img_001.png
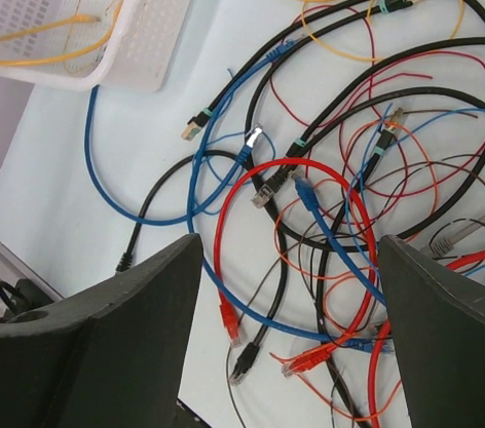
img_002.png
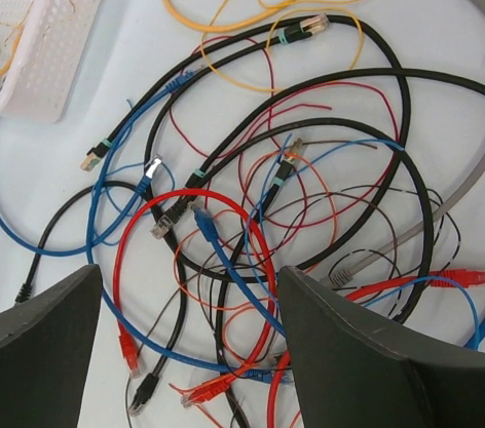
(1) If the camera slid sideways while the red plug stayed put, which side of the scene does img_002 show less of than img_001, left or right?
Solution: Left.
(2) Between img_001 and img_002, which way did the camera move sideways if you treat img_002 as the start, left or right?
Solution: Left.
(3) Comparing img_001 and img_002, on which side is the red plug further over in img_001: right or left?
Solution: Right.
